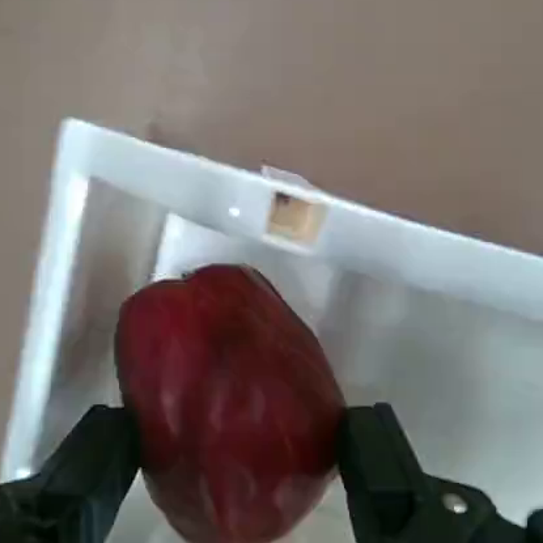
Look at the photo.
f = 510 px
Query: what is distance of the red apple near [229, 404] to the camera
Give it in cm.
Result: I'd estimate 11.9 centimetres.
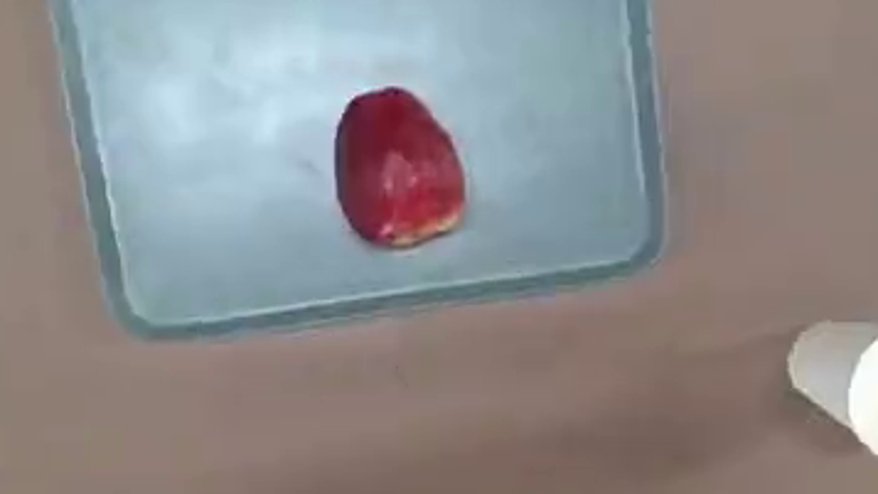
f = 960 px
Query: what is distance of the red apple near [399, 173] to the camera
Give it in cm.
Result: I'd estimate 50.3 centimetres.
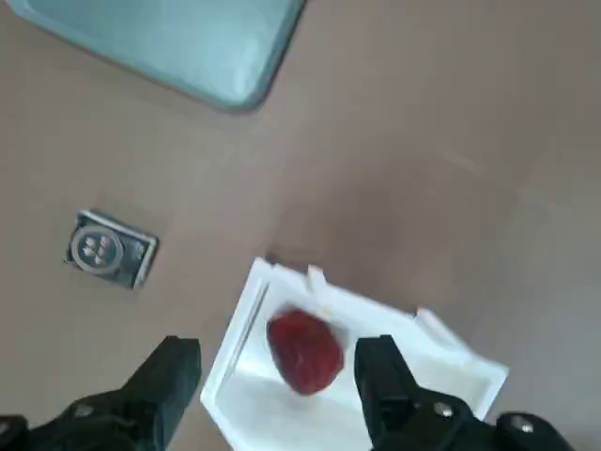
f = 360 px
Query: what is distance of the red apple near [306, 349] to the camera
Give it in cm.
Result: I'd estimate 33.6 centimetres.
